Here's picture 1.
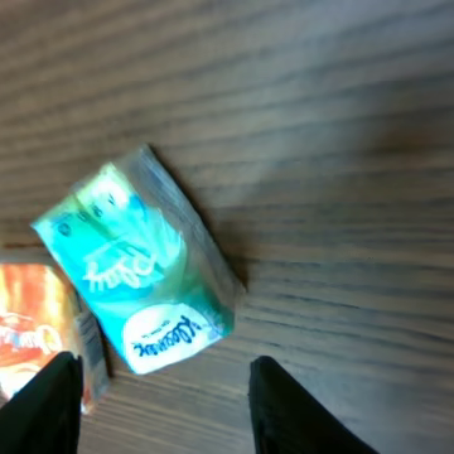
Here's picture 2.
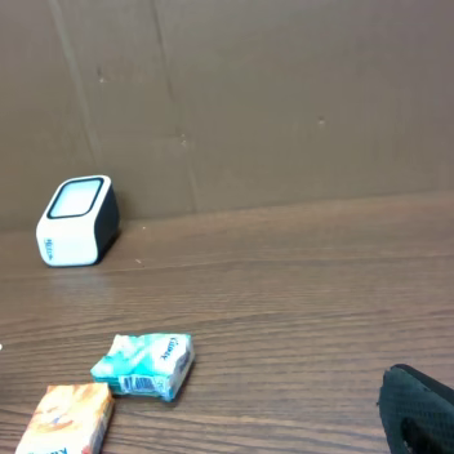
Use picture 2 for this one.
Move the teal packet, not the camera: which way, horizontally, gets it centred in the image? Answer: Right.
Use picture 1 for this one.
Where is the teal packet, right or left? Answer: Left.
